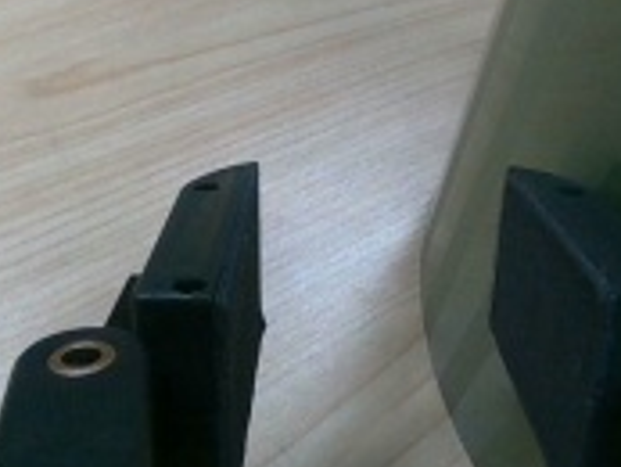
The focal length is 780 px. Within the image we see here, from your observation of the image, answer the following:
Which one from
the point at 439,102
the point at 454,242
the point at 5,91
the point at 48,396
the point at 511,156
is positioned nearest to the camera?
the point at 48,396

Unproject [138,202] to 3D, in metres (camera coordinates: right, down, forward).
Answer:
(-0.038, -0.007, 0.172)

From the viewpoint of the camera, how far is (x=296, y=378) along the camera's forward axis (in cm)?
15.5

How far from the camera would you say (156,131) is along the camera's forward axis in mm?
184

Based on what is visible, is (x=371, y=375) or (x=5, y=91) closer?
(x=371, y=375)

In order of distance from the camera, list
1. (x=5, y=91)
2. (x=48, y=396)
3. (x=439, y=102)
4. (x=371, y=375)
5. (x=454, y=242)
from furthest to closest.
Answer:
(x=439, y=102) → (x=5, y=91) → (x=371, y=375) → (x=454, y=242) → (x=48, y=396)

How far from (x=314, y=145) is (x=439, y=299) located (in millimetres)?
57

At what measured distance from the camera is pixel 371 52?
213 millimetres

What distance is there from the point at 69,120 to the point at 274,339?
7.2 centimetres

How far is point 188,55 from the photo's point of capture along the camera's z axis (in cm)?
20.0

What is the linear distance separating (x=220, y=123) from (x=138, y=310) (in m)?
0.118

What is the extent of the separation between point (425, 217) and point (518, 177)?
85 millimetres

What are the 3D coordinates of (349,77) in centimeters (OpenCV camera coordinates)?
(1.0, -4.2, 20.6)

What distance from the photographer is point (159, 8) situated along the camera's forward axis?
0.683ft

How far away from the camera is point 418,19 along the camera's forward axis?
224 mm

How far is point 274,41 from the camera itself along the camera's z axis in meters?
0.208

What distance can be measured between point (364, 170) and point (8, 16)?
99 millimetres

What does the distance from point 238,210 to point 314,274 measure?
0.076 m

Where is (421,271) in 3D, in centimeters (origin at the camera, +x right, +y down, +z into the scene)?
(2.4, 0.8, 16.7)

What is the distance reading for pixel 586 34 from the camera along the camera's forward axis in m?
0.092

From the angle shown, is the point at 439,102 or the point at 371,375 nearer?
the point at 371,375

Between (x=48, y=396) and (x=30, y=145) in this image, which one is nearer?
(x=48, y=396)

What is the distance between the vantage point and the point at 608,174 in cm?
9.2
